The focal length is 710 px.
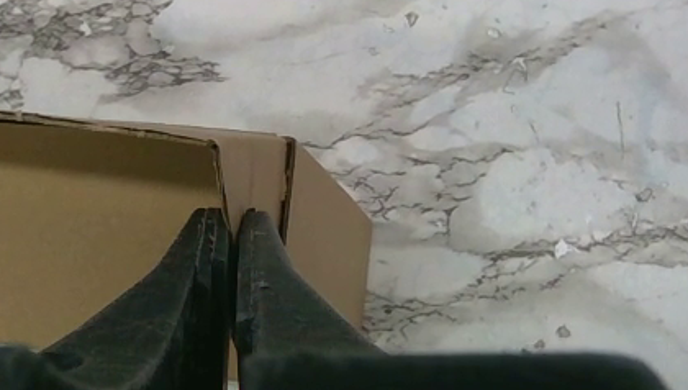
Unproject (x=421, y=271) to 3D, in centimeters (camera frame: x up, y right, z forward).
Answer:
(-3.6, 3.6, 35.0)

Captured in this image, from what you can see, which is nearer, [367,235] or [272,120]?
[367,235]

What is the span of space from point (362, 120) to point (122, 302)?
277 millimetres

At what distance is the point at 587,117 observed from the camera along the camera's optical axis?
348 millimetres

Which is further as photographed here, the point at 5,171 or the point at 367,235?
the point at 367,235

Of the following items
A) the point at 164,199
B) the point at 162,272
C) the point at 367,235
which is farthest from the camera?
the point at 367,235

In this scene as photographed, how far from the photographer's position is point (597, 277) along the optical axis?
1.114 feet

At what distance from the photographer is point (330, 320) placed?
0.090 metres

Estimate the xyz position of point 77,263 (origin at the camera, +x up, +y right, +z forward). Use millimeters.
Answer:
(-18, -72, 187)

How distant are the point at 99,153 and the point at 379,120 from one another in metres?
0.194

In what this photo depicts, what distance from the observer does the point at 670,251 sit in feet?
1.105

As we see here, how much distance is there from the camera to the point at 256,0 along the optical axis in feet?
1.242

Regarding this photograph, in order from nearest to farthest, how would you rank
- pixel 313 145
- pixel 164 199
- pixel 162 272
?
pixel 162 272 → pixel 164 199 → pixel 313 145

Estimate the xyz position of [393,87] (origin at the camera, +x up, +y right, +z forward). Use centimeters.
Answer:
(5.5, 2.4, 36.2)

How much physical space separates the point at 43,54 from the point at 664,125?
0.329 metres

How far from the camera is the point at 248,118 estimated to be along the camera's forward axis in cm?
37.2

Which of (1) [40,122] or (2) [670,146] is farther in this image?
(2) [670,146]

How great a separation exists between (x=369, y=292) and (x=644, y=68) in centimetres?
16.7

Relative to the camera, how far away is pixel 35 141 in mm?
192

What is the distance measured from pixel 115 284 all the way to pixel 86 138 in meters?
0.041

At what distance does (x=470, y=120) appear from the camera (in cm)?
35.5

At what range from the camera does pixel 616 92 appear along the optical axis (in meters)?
0.347

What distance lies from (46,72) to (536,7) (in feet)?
0.885
